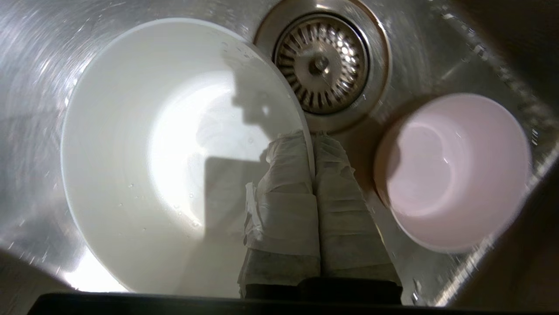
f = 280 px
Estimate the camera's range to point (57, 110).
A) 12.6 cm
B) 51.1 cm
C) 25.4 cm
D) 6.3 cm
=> C)
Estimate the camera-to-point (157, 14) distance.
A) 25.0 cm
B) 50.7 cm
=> A)
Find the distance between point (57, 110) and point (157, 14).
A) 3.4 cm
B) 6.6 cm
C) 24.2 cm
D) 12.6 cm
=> D)
